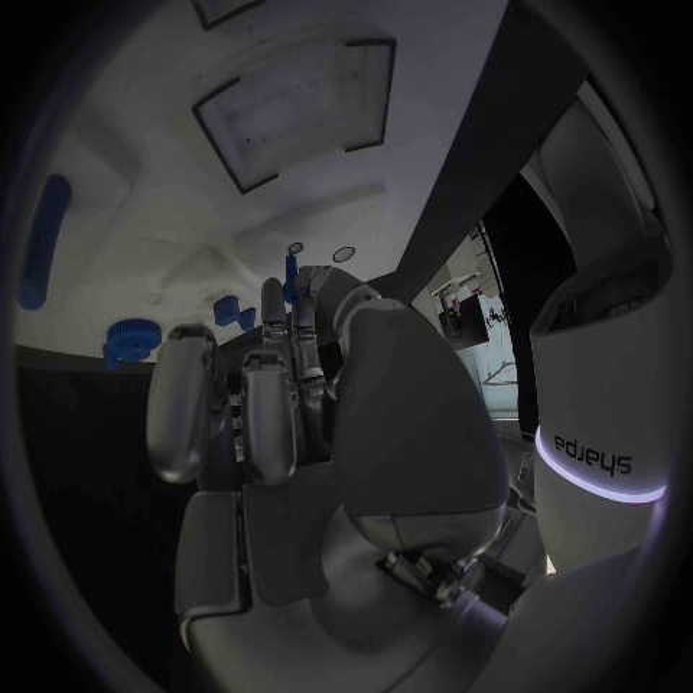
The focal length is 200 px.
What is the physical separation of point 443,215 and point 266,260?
0.615 ft

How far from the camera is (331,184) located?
10.4cm

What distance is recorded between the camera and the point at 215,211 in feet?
0.29

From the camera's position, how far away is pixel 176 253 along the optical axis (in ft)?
0.31

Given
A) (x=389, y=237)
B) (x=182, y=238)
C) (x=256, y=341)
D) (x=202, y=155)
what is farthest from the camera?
(x=256, y=341)

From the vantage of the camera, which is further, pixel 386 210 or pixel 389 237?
pixel 389 237

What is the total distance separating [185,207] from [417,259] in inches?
11.23

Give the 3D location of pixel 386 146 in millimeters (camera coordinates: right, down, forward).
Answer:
(26, -93, 89)

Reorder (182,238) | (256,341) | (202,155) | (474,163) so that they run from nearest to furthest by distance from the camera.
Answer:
(202,155)
(182,238)
(474,163)
(256,341)

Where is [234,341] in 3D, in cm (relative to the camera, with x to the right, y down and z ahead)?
(-18.2, -0.6, 30.2)

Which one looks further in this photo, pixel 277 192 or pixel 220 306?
pixel 220 306

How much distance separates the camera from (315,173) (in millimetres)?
93

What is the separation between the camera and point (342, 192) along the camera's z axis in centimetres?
11.2

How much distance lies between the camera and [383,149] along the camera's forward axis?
91 millimetres

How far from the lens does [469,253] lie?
5.026 ft

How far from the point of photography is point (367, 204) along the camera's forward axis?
0.12 m

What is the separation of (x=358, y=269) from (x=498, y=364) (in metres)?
4.38

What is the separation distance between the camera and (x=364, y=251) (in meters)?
0.19

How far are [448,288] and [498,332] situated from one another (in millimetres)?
2582

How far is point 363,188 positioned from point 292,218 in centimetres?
5.0

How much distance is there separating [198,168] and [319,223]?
83 millimetres

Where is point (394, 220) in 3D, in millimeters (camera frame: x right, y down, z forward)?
(49, -93, 162)
